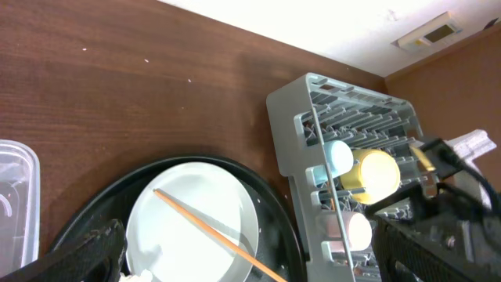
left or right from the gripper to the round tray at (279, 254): Right
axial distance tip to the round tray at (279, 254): 22.5 centimetres
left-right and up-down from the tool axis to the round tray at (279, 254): Right: 4.7 centimetres / down: 28.1 centimetres
